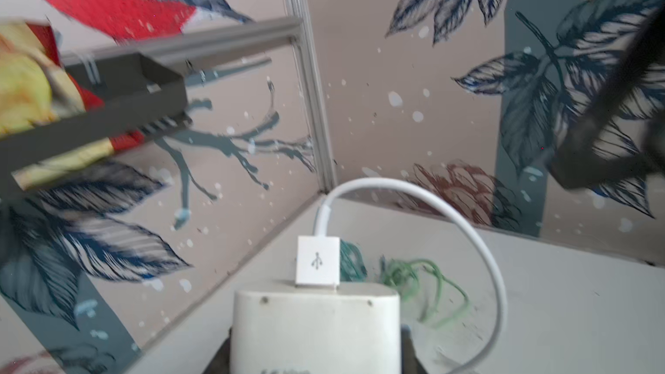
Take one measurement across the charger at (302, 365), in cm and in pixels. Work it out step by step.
Actual size ≈ 4.5 cm
Endpoints: (230, 365), (401, 365)
Size in the image = 401 - 230 = 171 px
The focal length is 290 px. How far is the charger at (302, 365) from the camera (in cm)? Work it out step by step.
Distance from the camera = focal length · actual size / size in the image = 290 · 4.5 / 171 = 7.6 cm
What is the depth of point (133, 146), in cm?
33.6
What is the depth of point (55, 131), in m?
0.272
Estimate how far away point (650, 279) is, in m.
0.424
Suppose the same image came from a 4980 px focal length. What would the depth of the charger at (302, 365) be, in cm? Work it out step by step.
Distance from the camera = focal length · actual size / size in the image = 4980 · 4.5 / 171 = 131.1 cm
